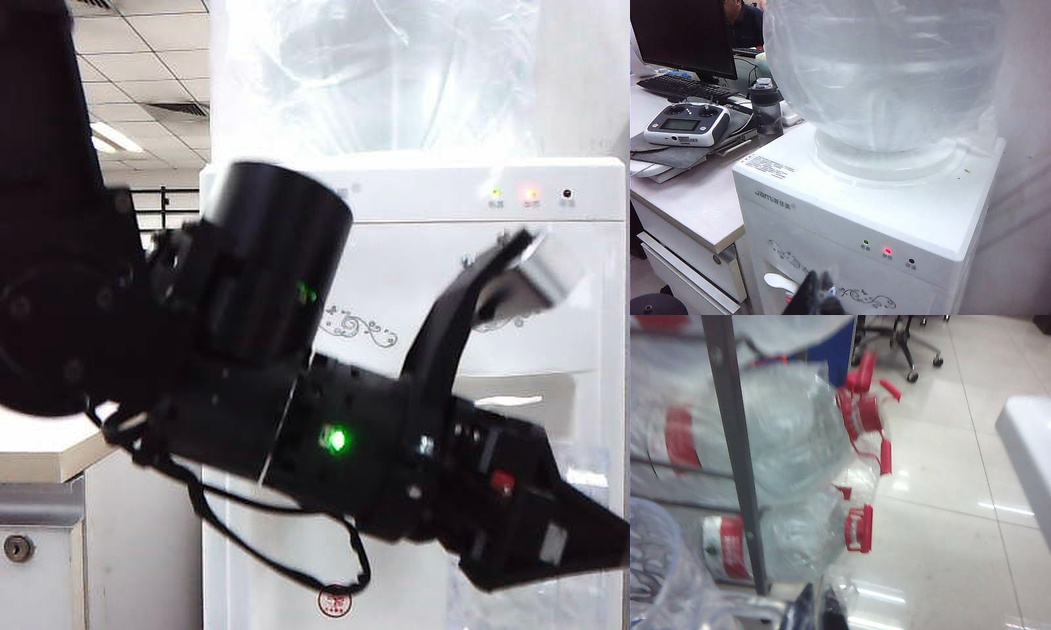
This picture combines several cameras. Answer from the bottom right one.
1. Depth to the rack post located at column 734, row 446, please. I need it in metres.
~0.338 m.
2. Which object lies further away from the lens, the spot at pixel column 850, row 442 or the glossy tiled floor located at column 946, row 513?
The glossy tiled floor located at column 946, row 513.
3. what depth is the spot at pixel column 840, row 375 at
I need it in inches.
~47.2 in.
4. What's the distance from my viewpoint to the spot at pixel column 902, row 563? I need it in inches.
~33.5 in.
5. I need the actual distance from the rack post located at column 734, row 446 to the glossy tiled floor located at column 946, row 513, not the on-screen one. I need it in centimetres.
~81.7 cm.
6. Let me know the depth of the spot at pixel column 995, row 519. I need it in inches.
~39.4 in.
